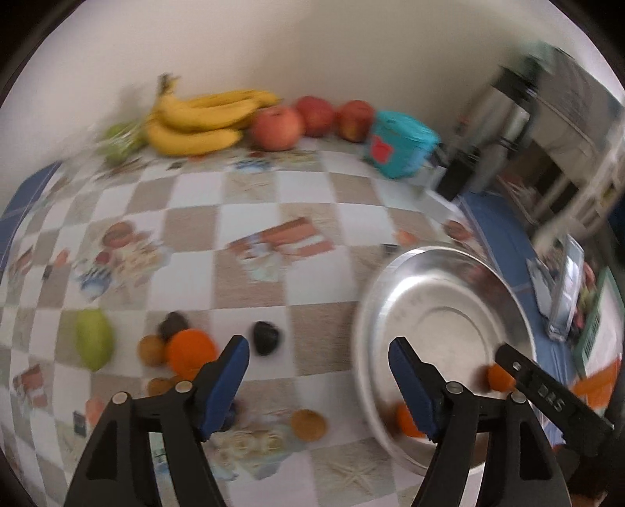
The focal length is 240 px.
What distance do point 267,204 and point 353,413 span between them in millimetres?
227

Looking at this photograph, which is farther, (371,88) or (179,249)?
(371,88)

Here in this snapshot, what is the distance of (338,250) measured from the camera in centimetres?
24.2

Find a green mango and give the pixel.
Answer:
(94, 338)

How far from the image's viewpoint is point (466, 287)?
0.243 metres

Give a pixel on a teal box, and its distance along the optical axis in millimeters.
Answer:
[400, 144], 275 millimeters

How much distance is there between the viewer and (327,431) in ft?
0.514

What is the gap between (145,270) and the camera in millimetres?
194

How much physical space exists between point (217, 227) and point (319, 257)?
0.110 m

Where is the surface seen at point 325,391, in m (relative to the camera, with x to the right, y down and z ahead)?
(0.007, 0.092, 0.174)

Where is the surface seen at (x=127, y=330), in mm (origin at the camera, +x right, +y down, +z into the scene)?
(-171, 51, 163)

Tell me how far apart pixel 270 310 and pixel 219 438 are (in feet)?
0.383

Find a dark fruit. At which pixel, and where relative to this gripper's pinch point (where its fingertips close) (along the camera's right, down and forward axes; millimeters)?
(266, 337), offset (-36, 11, 37)

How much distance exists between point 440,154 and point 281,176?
0.327 meters

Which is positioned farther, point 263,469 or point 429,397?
point 263,469

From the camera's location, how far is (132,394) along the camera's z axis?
5.39 inches

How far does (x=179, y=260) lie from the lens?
0.206 m

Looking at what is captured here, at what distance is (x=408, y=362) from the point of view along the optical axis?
89 mm

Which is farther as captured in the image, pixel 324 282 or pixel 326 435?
pixel 324 282

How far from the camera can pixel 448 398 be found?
6.5 centimetres
